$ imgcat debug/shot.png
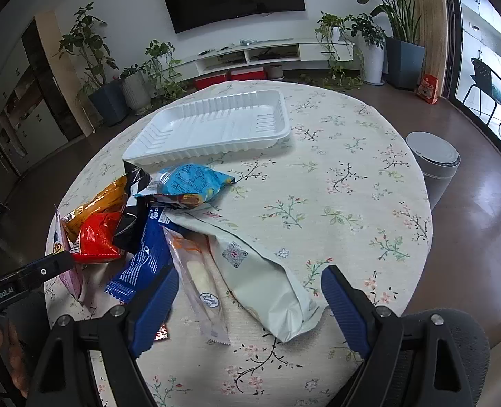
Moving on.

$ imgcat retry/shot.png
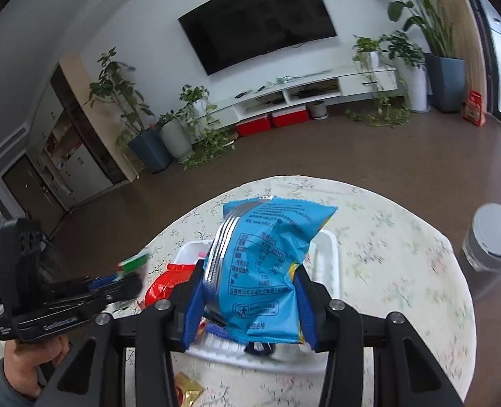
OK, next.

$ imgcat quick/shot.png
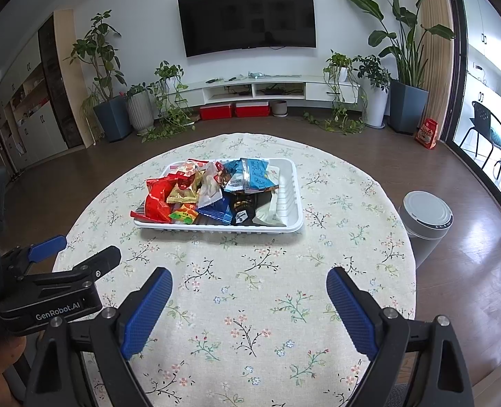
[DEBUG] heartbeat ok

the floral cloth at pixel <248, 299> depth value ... 244 millimetres
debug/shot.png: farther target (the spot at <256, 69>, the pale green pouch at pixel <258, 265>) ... the spot at <256, 69>
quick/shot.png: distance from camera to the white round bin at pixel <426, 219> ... 516 millimetres
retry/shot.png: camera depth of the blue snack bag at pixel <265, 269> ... 100 millimetres
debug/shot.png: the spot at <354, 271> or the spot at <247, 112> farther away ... the spot at <247, 112>
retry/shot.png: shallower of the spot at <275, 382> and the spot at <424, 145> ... the spot at <275, 382>
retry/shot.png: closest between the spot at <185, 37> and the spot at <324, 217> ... the spot at <324, 217>
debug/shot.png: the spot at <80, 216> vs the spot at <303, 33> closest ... the spot at <80, 216>
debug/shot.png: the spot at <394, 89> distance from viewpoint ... 1555 millimetres
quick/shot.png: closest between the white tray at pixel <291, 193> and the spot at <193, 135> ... the white tray at pixel <291, 193>
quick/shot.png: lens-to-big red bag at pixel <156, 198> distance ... 320 millimetres
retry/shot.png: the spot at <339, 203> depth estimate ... 359 millimetres
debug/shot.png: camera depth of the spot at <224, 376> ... 117 millimetres
